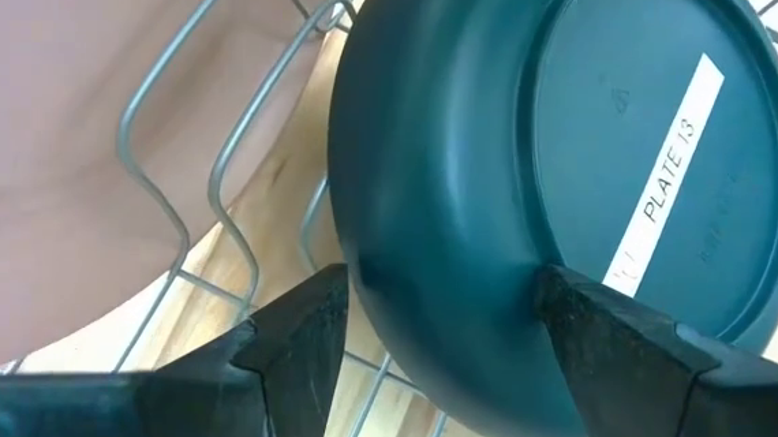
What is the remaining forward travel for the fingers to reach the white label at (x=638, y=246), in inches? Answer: It's 0.7 inches.
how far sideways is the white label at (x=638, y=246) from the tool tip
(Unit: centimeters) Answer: 5.6 centimeters to the right, approximately.
